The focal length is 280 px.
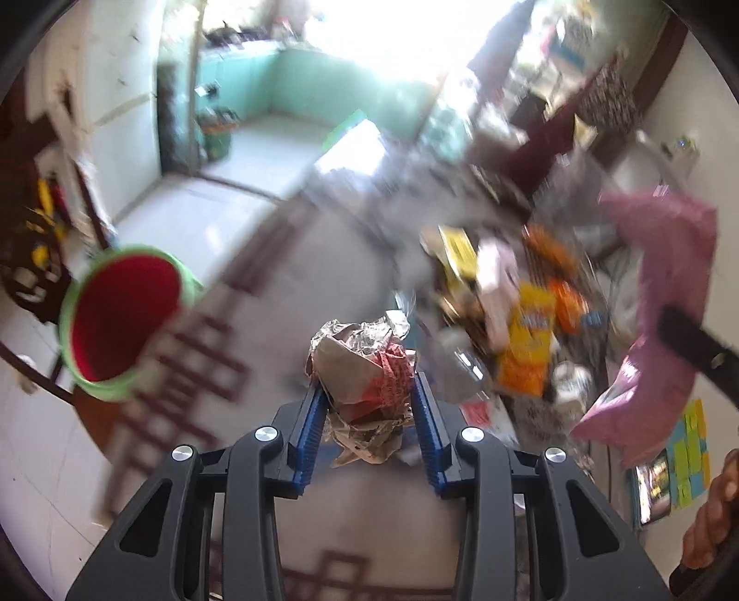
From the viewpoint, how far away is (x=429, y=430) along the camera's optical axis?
82 millimetres

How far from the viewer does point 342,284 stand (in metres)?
0.320

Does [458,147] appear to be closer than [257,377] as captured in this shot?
No

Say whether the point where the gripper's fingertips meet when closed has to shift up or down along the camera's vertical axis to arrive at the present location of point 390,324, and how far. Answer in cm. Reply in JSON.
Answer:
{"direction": "up", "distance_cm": 2.8}

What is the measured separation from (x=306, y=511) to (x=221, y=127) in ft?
6.500

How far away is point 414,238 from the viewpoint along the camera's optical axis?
40.7cm

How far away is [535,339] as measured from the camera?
0.921 feet

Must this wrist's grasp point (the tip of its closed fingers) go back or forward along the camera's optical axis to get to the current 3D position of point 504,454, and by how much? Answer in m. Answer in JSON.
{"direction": "back", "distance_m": 0.065}

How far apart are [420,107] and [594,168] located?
7.029 ft

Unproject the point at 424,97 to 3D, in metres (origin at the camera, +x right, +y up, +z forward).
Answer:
(0.461, 1.821, 1.890)

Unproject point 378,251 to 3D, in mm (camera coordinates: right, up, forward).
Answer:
(12, 79, 369)

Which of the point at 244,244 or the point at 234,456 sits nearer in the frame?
the point at 234,456

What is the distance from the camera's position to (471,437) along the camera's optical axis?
0.241ft

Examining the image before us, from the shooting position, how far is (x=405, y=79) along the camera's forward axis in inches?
70.46

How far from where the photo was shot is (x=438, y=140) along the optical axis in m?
1.041

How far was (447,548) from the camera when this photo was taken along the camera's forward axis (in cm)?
19.0

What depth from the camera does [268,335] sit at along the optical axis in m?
0.259

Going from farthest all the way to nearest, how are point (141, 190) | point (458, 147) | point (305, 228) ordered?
point (141, 190), point (458, 147), point (305, 228)

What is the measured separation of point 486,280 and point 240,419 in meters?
0.267

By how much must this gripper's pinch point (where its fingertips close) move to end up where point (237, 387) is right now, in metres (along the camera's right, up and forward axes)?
(-0.116, -0.032, 0.093)

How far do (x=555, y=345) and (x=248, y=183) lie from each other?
5.744 ft

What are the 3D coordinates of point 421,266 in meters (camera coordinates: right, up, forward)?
(0.070, 0.061, 0.377)

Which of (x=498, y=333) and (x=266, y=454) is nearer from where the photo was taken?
(x=266, y=454)

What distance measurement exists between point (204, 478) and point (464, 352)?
26.0cm

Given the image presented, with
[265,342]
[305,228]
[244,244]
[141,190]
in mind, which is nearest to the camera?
[265,342]

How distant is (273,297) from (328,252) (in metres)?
0.095

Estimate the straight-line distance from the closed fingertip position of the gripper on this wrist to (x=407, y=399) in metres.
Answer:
0.023
